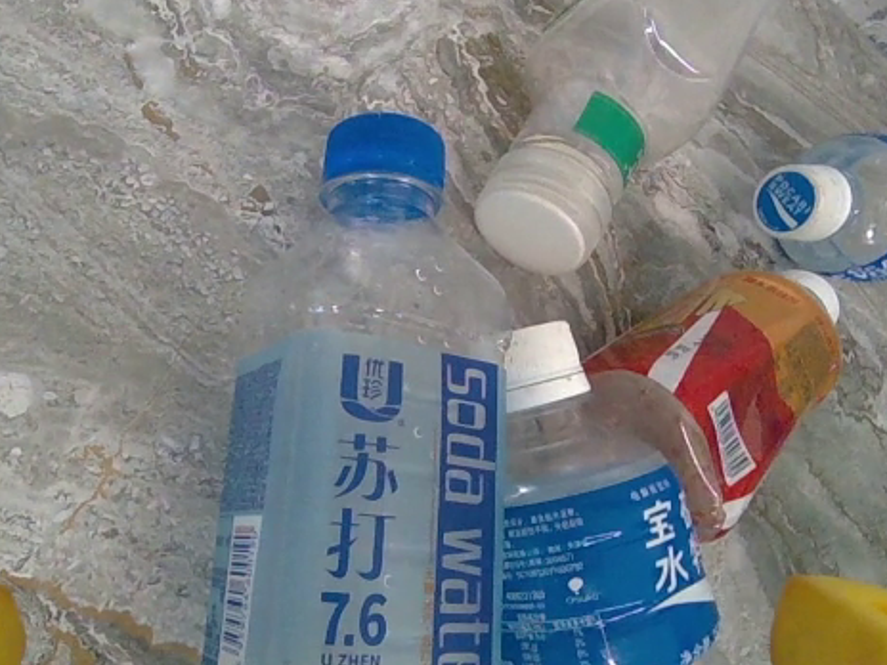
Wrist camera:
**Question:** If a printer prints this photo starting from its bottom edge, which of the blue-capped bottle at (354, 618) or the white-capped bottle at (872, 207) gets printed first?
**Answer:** The blue-capped bottle

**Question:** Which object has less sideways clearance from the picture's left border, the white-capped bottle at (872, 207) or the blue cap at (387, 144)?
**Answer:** The blue cap

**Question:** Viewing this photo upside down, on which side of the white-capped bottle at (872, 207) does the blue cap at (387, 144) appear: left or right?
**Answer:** Right

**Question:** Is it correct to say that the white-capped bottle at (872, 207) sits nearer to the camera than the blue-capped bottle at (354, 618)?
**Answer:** No

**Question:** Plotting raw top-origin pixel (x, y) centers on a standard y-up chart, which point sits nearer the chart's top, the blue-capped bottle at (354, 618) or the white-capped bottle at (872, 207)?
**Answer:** The blue-capped bottle

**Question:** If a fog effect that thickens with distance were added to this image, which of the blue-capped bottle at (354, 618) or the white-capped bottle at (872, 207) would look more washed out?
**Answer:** The white-capped bottle

